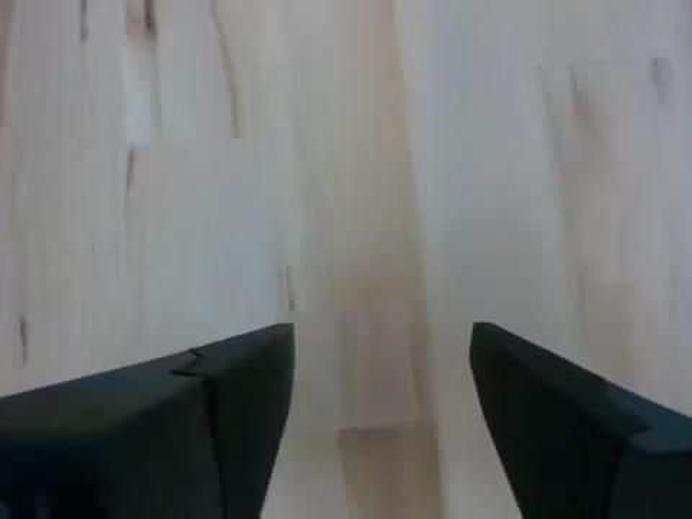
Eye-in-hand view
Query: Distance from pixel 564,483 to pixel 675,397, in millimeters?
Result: They're about 86 millimeters apart.
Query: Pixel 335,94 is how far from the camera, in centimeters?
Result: About 14.6 centimeters.
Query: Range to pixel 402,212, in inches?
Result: Estimated at 5.5 inches.
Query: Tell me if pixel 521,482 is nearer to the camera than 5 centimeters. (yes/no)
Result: No.
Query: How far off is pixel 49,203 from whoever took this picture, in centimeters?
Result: The depth is 14.0 centimeters.
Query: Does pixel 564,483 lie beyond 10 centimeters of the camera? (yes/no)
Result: No.
